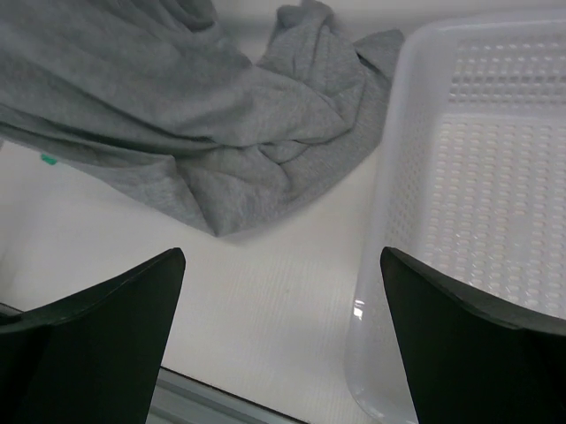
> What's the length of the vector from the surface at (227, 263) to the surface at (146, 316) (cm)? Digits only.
32
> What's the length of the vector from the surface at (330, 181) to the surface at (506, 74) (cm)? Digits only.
21
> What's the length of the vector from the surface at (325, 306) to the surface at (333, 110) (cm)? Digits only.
24
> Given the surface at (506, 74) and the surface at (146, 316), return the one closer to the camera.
surface at (146, 316)
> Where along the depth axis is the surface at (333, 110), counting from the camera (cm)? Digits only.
44
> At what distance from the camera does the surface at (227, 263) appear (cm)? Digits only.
43
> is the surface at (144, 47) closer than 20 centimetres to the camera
No
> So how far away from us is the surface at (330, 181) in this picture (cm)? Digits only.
42
